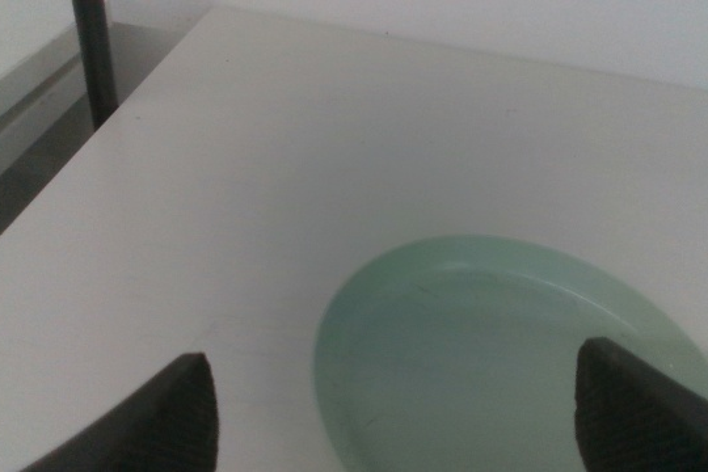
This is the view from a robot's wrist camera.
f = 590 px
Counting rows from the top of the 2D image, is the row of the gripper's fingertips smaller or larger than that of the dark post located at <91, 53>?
larger

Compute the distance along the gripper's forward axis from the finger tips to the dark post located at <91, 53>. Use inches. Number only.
11.4

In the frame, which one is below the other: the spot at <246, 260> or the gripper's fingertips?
the gripper's fingertips

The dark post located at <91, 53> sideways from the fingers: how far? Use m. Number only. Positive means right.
-0.183

